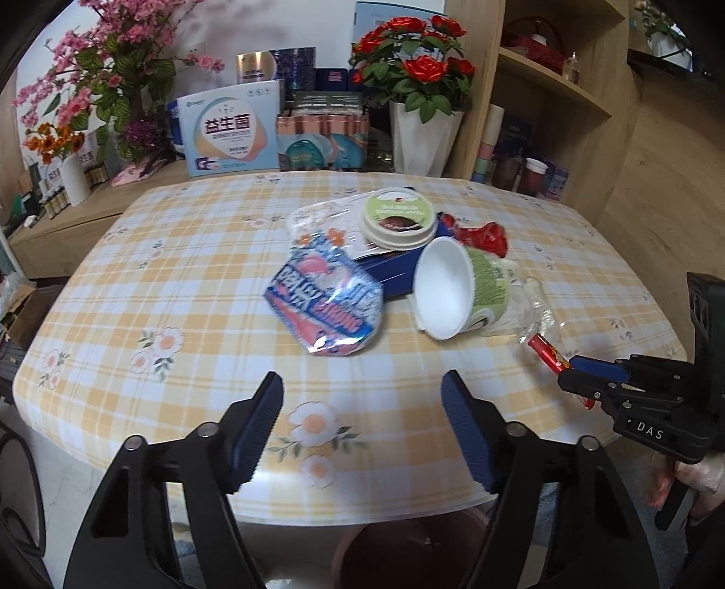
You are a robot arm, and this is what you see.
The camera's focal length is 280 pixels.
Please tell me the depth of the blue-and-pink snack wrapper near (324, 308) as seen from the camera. 25.2 centimetres.
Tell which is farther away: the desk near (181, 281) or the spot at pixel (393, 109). The spot at pixel (393, 109).
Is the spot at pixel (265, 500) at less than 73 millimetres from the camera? Nope.
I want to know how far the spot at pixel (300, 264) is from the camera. 27.7 centimetres.
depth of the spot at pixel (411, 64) 37.1 centimetres.
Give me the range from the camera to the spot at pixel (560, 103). 56.9 centimetres.
